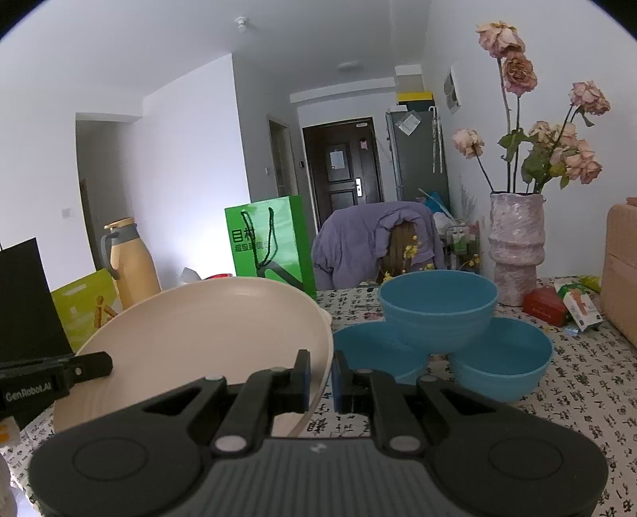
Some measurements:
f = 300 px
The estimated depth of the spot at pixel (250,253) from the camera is 73.4 cm.
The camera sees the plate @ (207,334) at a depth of 21.4 cm.
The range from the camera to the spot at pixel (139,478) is 4.0 cm.
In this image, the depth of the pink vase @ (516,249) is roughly 53.2 cm.
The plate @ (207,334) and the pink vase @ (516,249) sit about 61.1 cm from each other.
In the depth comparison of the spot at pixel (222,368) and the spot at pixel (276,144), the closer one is the spot at pixel (222,368).
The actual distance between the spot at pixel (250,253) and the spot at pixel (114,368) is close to 57.3 cm.
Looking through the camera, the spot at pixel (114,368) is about 18.1 cm away.
